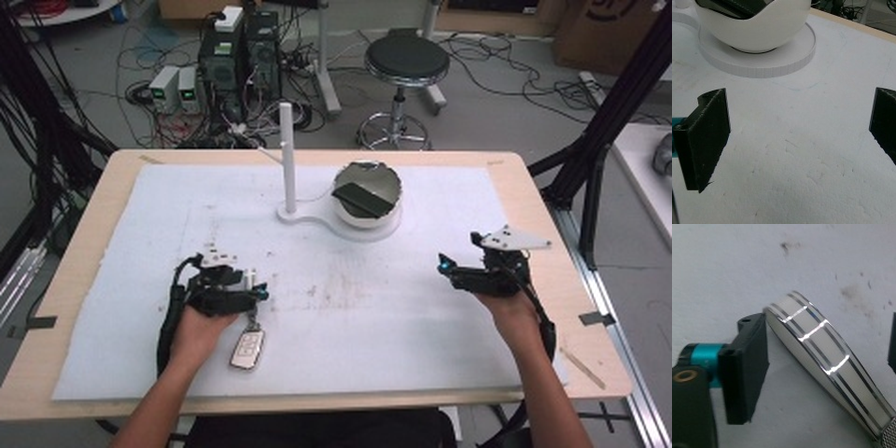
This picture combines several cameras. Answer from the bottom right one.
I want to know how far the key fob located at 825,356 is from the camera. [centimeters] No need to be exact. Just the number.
10
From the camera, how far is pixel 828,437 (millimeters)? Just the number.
100
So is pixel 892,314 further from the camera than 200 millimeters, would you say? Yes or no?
no
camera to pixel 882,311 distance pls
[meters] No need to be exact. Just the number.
0.13
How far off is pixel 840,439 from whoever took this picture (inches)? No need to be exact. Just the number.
4
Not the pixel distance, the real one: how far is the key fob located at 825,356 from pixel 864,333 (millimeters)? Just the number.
39
